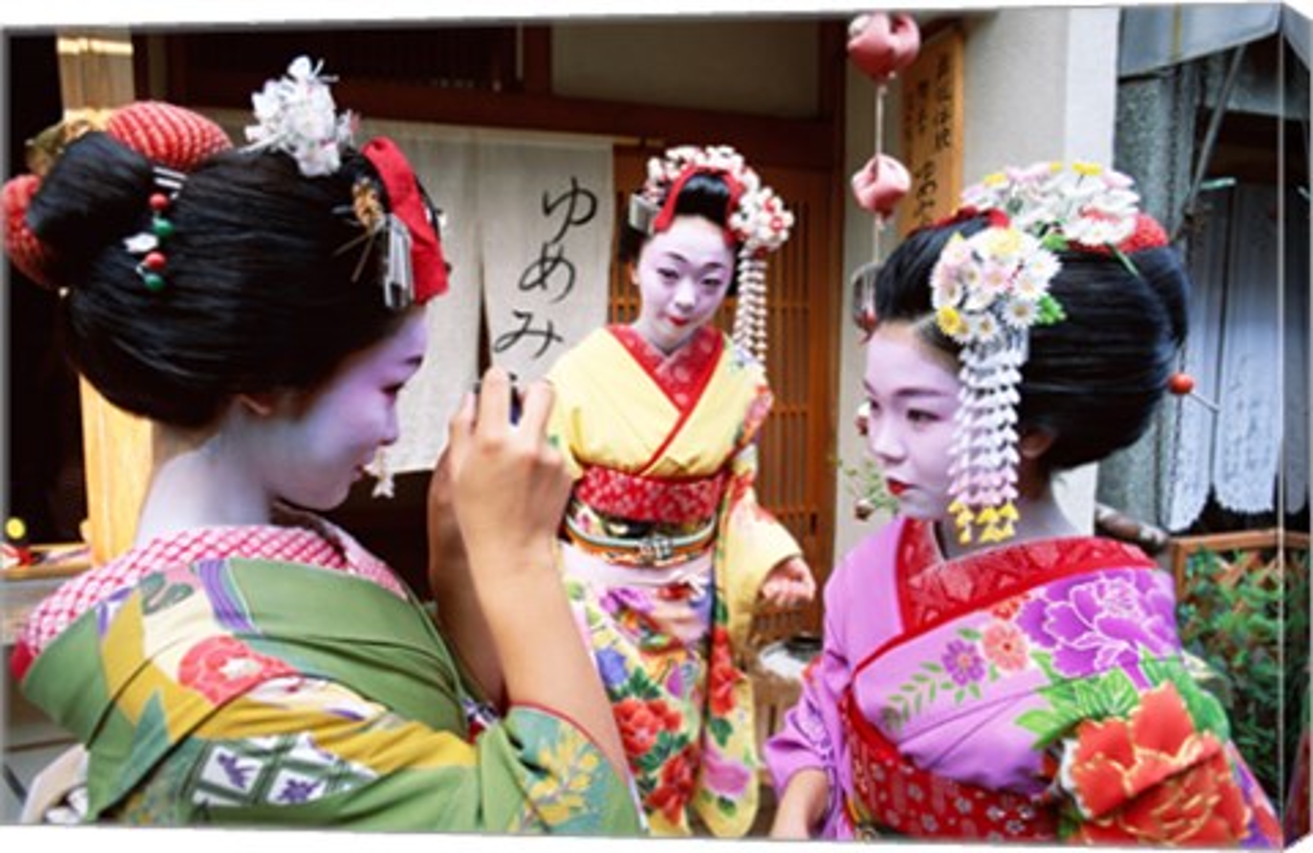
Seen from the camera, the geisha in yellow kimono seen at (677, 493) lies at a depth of 283 centimeters.
